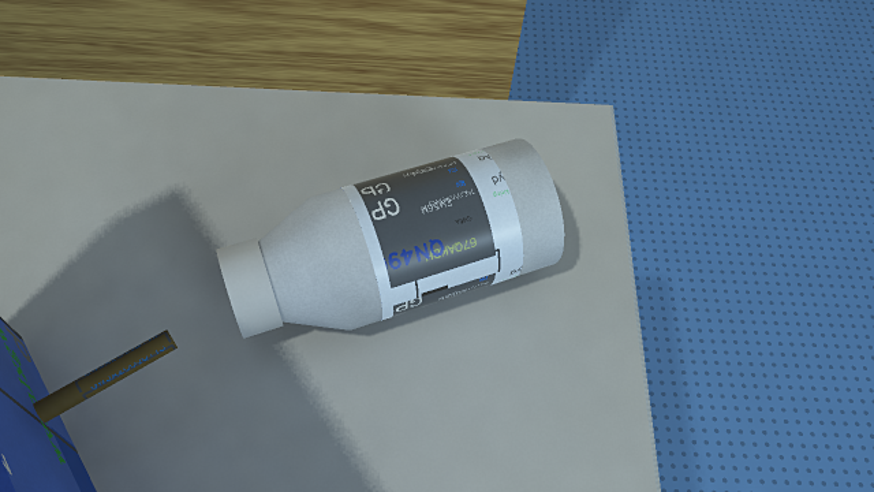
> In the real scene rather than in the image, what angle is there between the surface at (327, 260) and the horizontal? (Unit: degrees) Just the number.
35
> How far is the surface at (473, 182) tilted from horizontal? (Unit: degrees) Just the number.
1
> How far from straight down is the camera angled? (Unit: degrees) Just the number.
31
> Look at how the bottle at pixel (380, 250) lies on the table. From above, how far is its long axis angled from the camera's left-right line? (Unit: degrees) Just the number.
21
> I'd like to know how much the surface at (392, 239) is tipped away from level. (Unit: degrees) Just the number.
26
